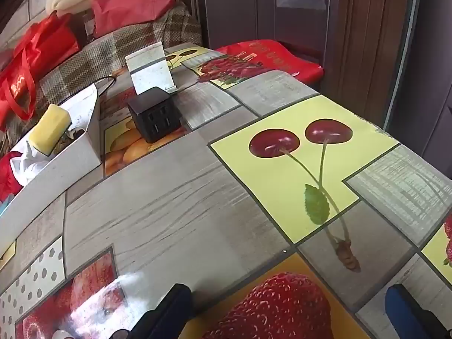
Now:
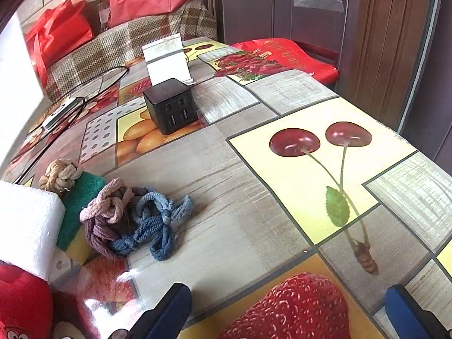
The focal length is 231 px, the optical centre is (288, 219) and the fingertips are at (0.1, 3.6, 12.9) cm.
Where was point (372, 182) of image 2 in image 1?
[352, 178]
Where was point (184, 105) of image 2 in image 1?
[166, 113]
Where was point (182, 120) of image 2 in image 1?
[165, 128]
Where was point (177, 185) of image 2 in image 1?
[160, 192]
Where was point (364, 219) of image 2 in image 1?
[344, 215]
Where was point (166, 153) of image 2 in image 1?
[150, 161]
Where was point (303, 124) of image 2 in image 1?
[282, 124]
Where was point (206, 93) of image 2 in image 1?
[189, 99]
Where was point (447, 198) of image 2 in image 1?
[432, 190]
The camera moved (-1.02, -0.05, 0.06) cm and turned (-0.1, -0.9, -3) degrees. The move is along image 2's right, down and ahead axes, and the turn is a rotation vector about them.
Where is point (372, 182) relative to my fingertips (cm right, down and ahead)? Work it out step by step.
Match in image 1: (352, 178)
Lens distortion: too large to triangulate
Depth ≈ 14.9 cm
Right of the camera ≈ 5.7 cm
Down from the camera ≈ -2.6 cm
From the fingertips = (right, down, depth) − fingertips = (5.7, -2.6, 14.9) − (0.1, 3.6, 12.9) = (5.6, -6.2, 2.0) cm
Between the fingers? no
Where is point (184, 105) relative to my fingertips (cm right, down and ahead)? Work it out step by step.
Match in image 1: (166, 113)
Lens distortion: too large to triangulate
Depth ≈ 18.1 cm
Right of the camera ≈ -9.8 cm
Down from the camera ≈ -10.7 cm
From the fingertips = (right, down, depth) − fingertips = (-9.8, -10.7, 18.1) − (0.1, 3.6, 12.9) = (-9.9, -14.3, 5.2) cm
Between the fingers? no
